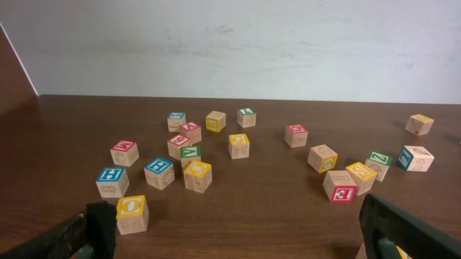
Would you say the blue-faced cube at (159,171) is less than 0.3 meters from the gripper's fingertips? Answer: yes
How far past the fingertips, in the pointing direction, is the block at (132,206)? Answer: It's 0.134 meters.
How far must the arm move sideways so the gripper is aligned with the block at (132,206)? Answer: Something like 0.114 meters left.
